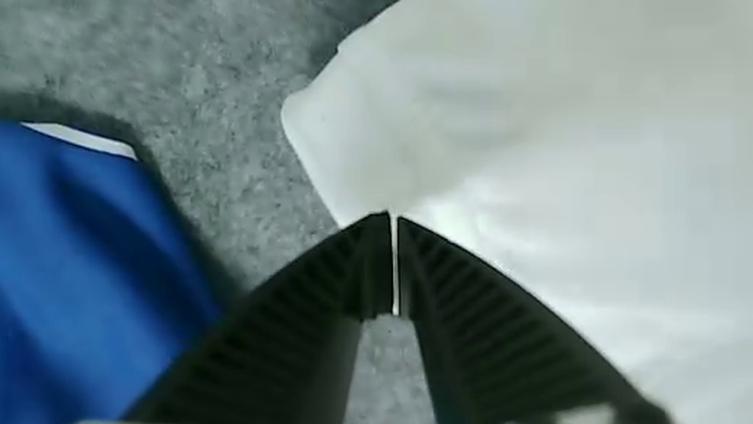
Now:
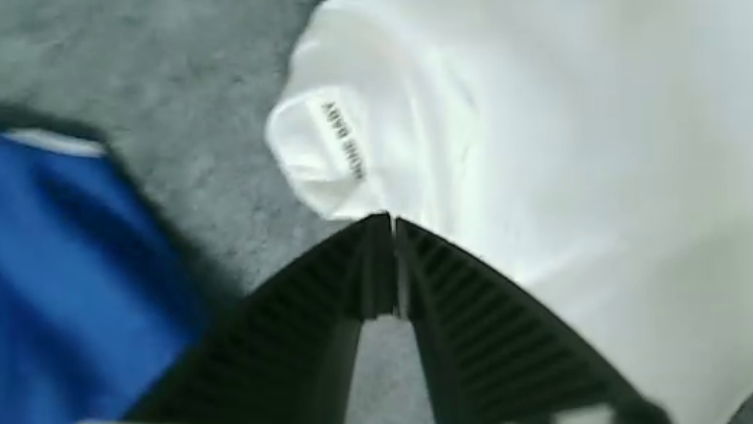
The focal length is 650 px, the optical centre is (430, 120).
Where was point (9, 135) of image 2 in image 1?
[26, 123]
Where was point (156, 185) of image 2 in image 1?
[191, 198]
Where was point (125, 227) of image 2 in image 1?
[148, 245]
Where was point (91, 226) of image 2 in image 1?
[108, 238]
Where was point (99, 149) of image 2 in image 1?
[126, 150]
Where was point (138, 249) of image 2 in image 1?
[161, 273]
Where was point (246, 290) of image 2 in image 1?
hidden
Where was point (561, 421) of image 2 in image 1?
on the gripper
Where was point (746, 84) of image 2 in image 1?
out of view
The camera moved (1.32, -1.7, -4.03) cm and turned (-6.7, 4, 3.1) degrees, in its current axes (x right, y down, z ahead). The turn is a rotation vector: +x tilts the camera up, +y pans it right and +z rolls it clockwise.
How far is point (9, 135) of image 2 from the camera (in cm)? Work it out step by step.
Match in image 1: (26, 123)
Lens distortion: small
With the camera's turn undone = (26, 123) rotated by (6.7, -4, -3.1) degrees = (-43, 69)
Shift in y = 69 - 135 = -66 px
Pixels from centre = 69 - 120 = -51 px
Depth = (focal length · move down - pixels from centre · move ahead) / shift = (650 · (-1.7) - (-51) · (-4.03)) / (-66) = (-1105 - 205.53) / (-66) = -1310.53 / (-66) = 19.9 cm
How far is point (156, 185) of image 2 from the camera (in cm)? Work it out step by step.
Match in image 1: (191, 198)
Lens distortion: small
With the camera's turn undone = (191, 198) rotated by (6.7, -4, -3.1) degrees = (143, 137)
Shift in y = 137 - 185 = -48 px
Pixels from centre = 137 - 120 = 17 px
Depth = (focal length · move down - pixels from centre · move ahead) / shift = (650 · (-1.7) - 17 · (-4.03)) / (-48) = (-1105 - (-68.51)) / (-48) = -1036.49 / (-48) = 21.6 cm
